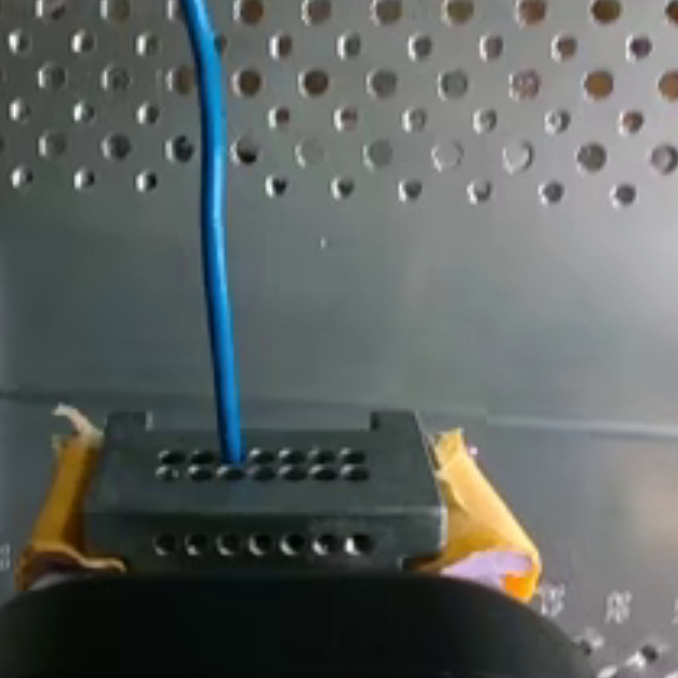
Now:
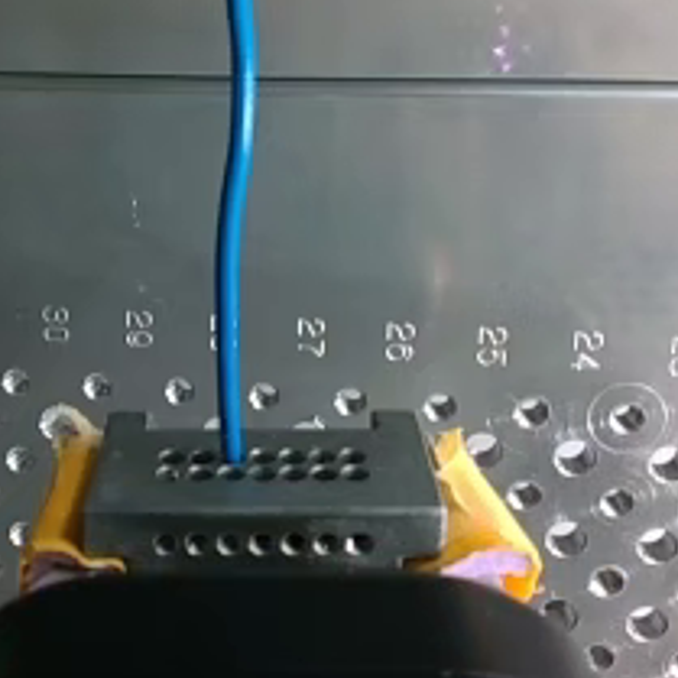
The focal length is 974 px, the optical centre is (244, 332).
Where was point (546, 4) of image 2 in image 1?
[458, 369]
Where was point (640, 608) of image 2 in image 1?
out of view
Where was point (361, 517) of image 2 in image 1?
moved
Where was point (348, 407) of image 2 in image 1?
hidden
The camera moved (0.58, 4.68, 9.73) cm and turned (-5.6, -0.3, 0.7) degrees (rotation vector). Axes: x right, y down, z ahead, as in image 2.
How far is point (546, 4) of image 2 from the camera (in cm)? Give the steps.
In image 1: (458, 369)
Lens distortion: small
Corrected for the turn = (458, 369) rotated by (5.6, 0.3, -0.7) degrees = (463, 271)
Shift in y = 271 - 4 = 267 px
Pixels from centre = 271 - 332 = -61 px
Depth = (focal length * move down - pixels from centre * move ahead) / shift = (974 * 4.68 - (-61) * 9.73) / 267 = (4558.32 - (-593.53)) / 267 = 5151.85 / 267 = 19.3 cm
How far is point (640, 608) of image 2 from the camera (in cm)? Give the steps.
In image 1: out of view, so can't triangulate
Depth by eye ~ 22.7 cm
